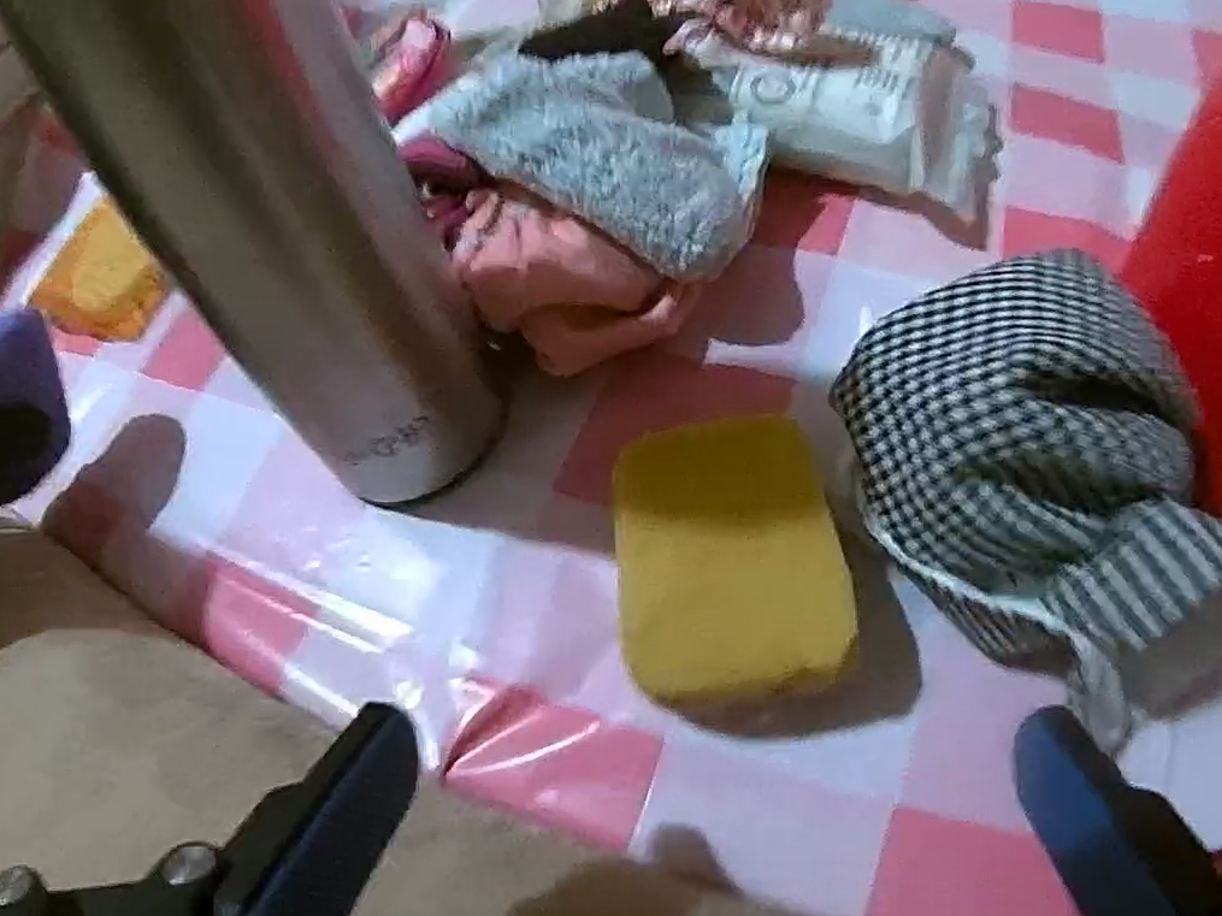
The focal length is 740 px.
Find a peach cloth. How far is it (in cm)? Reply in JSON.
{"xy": [542, 275], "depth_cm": 19.4}
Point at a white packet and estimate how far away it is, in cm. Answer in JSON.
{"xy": [903, 123], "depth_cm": 22.4}
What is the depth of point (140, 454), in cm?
22.8
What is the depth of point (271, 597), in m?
0.195
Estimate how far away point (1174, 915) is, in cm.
6.1
